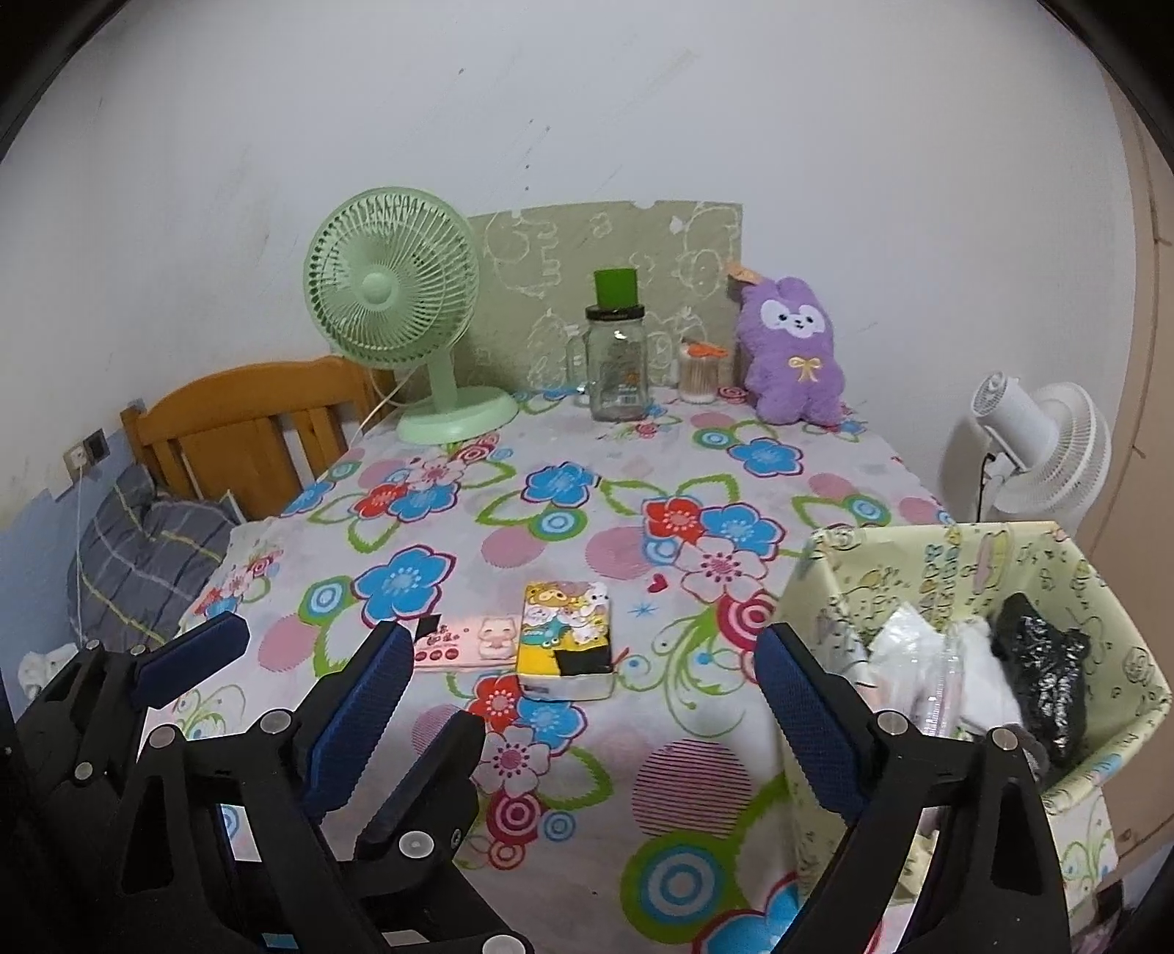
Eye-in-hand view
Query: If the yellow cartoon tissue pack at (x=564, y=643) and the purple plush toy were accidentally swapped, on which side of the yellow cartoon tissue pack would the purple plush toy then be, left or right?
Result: left
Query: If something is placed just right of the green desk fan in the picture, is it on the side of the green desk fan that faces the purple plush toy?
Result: yes
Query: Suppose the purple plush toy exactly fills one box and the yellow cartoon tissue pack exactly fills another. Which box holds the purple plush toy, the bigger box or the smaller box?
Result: the bigger box
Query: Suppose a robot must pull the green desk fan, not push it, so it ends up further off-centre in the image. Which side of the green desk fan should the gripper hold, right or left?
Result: left
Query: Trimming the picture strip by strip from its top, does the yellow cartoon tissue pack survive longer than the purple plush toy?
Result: yes
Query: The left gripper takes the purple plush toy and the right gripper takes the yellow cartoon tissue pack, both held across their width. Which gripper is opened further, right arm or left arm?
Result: left arm
